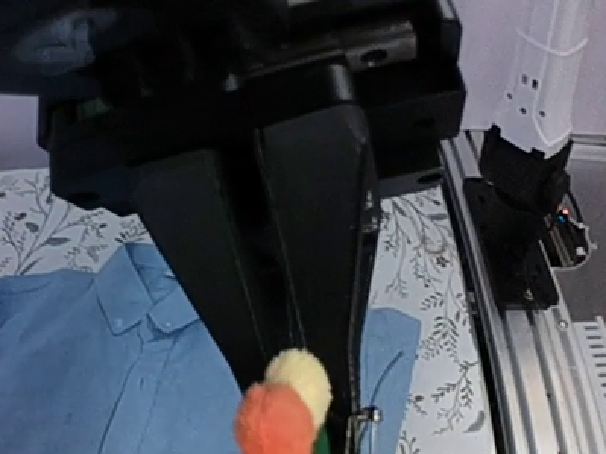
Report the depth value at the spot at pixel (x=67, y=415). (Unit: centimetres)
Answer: 39.8 centimetres
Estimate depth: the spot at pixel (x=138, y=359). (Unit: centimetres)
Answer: 44.6 centimetres
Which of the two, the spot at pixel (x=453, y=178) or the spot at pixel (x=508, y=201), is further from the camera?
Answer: the spot at pixel (x=453, y=178)
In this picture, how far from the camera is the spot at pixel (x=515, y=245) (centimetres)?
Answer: 52.3 centimetres
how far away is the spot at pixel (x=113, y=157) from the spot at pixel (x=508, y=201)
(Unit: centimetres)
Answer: 46.4 centimetres
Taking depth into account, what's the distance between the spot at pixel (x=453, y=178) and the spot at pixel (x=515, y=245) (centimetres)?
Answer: 14.2 centimetres
